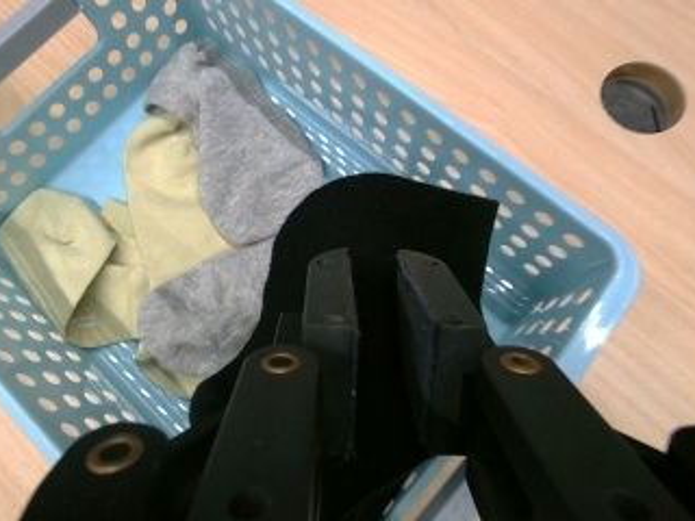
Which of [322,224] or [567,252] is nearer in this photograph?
[322,224]

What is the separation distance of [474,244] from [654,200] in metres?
0.201

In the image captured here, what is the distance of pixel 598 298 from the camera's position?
18.2cm

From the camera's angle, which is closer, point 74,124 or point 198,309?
point 198,309

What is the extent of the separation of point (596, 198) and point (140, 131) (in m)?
0.275

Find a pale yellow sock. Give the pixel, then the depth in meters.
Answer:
[72,255], 0.262 meters

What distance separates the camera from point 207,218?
271 mm

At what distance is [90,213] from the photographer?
271mm

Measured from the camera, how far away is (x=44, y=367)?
0.697 feet

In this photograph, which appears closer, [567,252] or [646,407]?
[567,252]

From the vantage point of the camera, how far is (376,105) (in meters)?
0.229

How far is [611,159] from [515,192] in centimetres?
12.0

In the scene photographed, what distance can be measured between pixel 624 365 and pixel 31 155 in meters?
0.351

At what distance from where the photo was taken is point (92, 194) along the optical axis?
28.5 cm

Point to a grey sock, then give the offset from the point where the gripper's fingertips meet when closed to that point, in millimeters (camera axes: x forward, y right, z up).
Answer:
(235, 140), offset (164, -71, 78)

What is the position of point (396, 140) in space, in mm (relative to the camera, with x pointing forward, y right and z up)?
(241, 25, 61)

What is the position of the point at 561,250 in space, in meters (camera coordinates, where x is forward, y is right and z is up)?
(0.213, 0.095, 0.004)

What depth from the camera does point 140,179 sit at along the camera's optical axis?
28.2 cm

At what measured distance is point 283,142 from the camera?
282 mm
